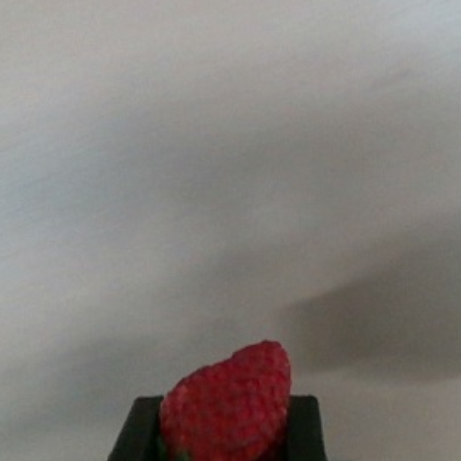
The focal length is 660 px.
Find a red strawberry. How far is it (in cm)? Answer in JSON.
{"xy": [224, 414], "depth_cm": 13.9}
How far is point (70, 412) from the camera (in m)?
0.21
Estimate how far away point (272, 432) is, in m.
0.14
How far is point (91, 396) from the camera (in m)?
0.21
